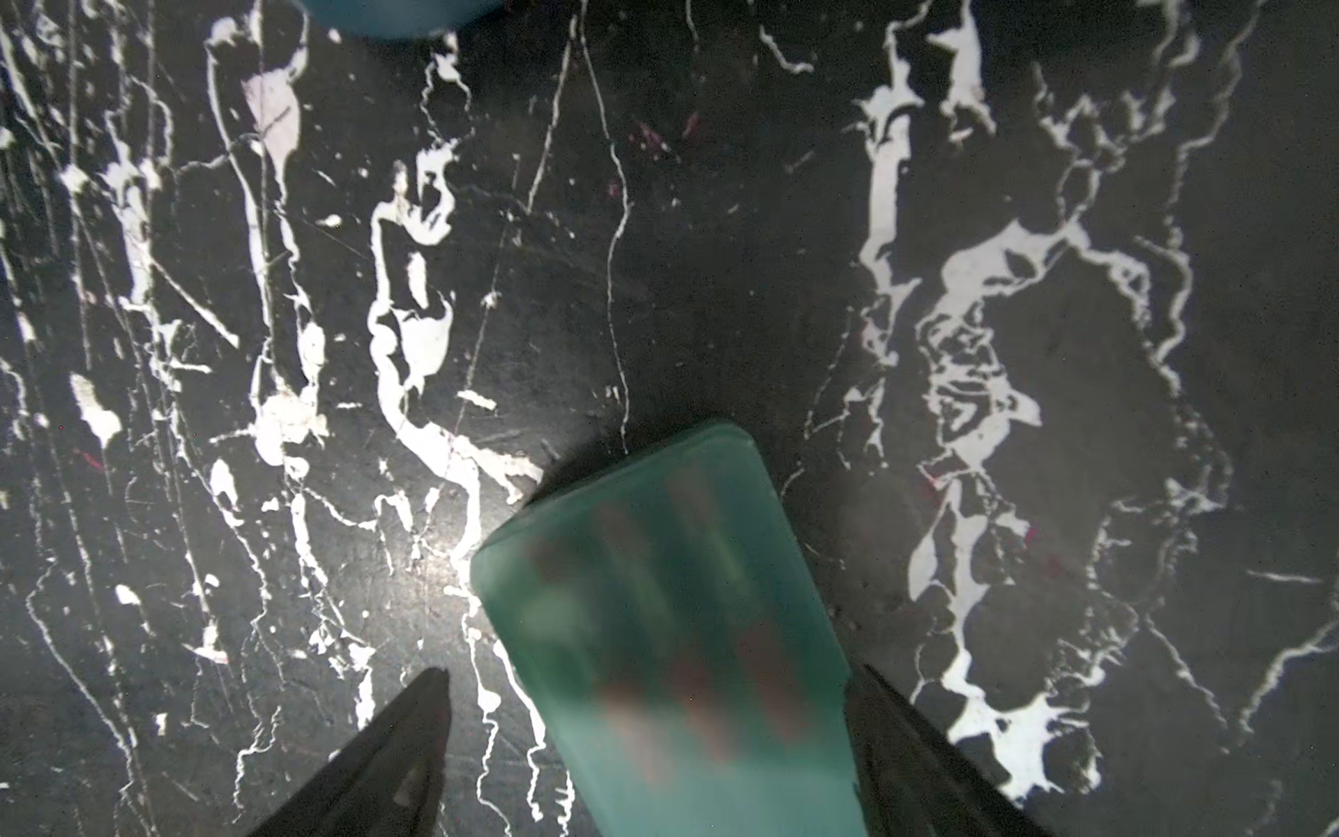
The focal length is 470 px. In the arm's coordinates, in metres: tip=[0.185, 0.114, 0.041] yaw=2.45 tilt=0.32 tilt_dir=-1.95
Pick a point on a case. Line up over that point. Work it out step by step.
Case: pixel (667, 616)
Spot straight below the gripper: (656, 667)
Offset right in the picture ≈ 0.003 m
Offset up in the picture ≈ 0.013 m
Picture right, in the arm's axes = (cos(yaw), sin(yaw)) = (cos(2.45), sin(2.45)) = (-0.770, 0.638)
Picture up, in the arm's axes = (-sin(yaw), cos(yaw)) = (-0.638, -0.770)
Move = offset right * picture right + offset up * picture up = 0.003 * (-0.770, 0.638) + 0.013 * (-0.638, -0.770) = (-0.011, -0.008) m
Goal = tip + move = (0.185, 0.114) + (-0.011, -0.008) = (0.174, 0.106) m
Length of the move = sqrt((-0.011)^2 + (-0.008)^2) = 0.014 m
Lined up before moving (within 0.02 m)? 0.014 < 0.02, so yes
